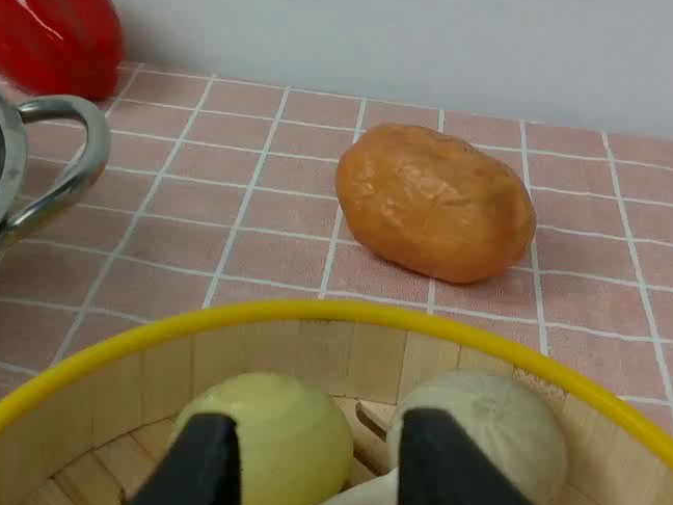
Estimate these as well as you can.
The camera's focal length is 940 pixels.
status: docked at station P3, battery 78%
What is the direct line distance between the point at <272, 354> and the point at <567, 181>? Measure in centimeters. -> Approx. 25.5 centimetres.
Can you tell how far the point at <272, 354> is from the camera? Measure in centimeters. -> Approx. 31.8 centimetres.
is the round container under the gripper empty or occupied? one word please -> occupied
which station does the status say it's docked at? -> station P3
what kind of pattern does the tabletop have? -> white grid lines on pink
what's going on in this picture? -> a gripper is over a round wooden-looking container with a yellow rim holding pale rounded items, with a brown bread-like item on a checked surface behind it, and a metal handle and something shiny and red off to the left.
